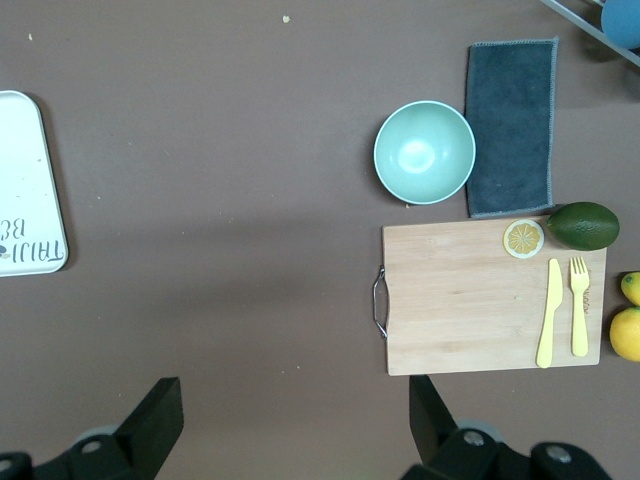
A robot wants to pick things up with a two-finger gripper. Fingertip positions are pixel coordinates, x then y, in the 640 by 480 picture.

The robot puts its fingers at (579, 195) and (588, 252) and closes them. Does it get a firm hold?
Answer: Yes

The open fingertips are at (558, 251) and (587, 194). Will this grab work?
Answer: Yes

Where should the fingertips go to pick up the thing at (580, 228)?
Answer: [[567, 255], [586, 194]]

